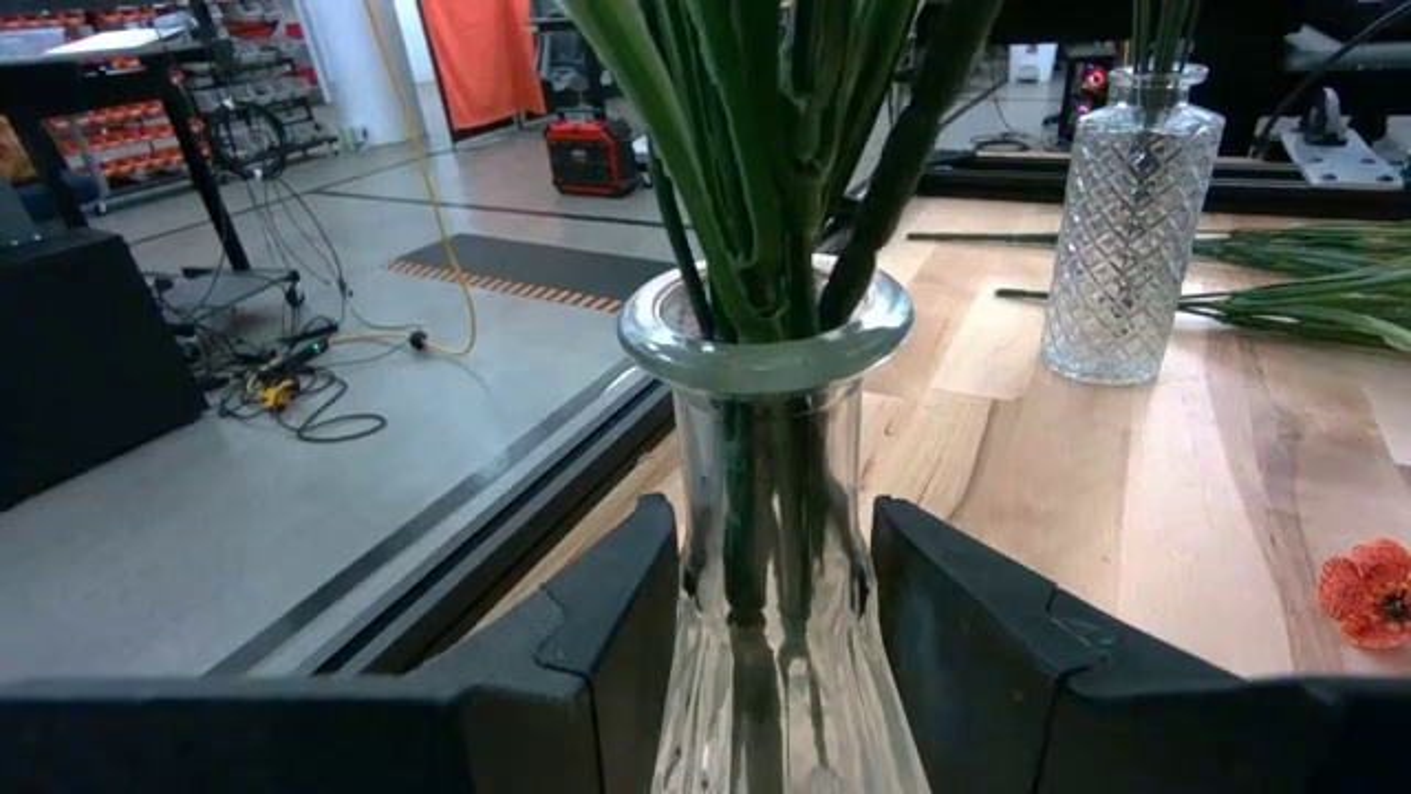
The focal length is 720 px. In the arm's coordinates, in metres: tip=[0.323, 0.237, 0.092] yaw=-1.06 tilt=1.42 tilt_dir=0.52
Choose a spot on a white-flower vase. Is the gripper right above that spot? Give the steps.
White-flower vase: at (768, 420)
Spot straight below the gripper: below the image
Offset right in the image ≈ -0.001 m
Offset up in the image ≈ -0.016 m (measured in the arm's xy plane; from this camera angle, the point appears above the landing spot)
Image right, in the arm's axes = (cos(yaw), sin(yaw)) = (cos(-1.06), sin(-1.06)) = (0.489, -0.872)
Image up, in the arm's axes = (-sin(yaw), cos(yaw)) = (0.872, 0.489)
Move = offset right * image right + offset up * image up = -0.001 * (0.489, -0.872) + (-0.016) * (0.872, 0.489) = (-0.014, -0.007) m
New position = tip + move = (0.323, 0.237) + (-0.014, -0.007) = (0.309, 0.230) m
Distance to move = sqrt((-0.014)^2 + (-0.007)^2) = 0.016 m
Lined up (within 0.02 m)? 0.016 < 0.02, so yes
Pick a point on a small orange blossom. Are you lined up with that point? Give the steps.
Small orange blossom: at (1365, 594)
Spot straight below the gripper: below the image
Offset right in the image ≈ 0.174 m
Offset up in the image ≈ 0.069 m
Image right, in the arm's axes = (cos(yaw), sin(yaw)) = (cos(-1.06), sin(-1.06)) = (0.489, -0.872)
Image up, in the arm's axes = (-sin(yaw), cos(yaw)) = (0.872, 0.489)
Move = offset right * image right + offset up * image up = 0.174 * (0.489, -0.872) + 0.069 * (0.872, 0.489) = (0.145, -0.118) m
New position = tip + move = (0.323, 0.237) + (0.145, -0.118) = (0.468, 0.119) m
Distance to move = sqrt(0.145^2 + (-0.118)^2) = 0.187 m
Lined up (within 0.02 m)? 0.187 >= 0.02, so no
